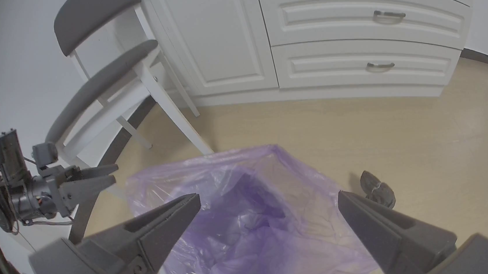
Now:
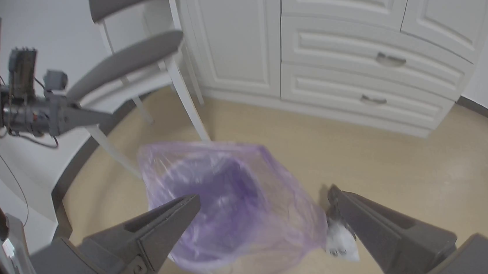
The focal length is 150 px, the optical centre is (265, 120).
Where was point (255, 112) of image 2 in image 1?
[255, 110]
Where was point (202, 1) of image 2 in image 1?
[170, 4]
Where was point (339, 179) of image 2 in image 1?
[368, 163]
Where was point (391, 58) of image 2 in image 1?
[388, 14]
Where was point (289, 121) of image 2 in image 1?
[294, 110]
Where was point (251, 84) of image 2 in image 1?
[243, 80]
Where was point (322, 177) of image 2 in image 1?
[348, 166]
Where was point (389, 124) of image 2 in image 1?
[400, 89]
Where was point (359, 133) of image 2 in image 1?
[373, 106]
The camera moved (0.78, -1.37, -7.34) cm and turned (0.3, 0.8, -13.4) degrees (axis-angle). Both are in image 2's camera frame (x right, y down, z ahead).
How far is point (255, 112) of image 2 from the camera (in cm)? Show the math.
Match in image 1: (255, 110)
Lens distortion: small
Without the rotation = (255, 110) rotated by (-0.3, -0.8, 13.4) degrees = (255, 108)
Parallax in y = 108 - 112 = -4 px, too small to triangulate
Depth ≈ 75.9 cm
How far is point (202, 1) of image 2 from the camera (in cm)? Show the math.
Match in image 1: (170, 4)
Lens distortion: too large to triangulate
Depth ≈ 46.9 cm
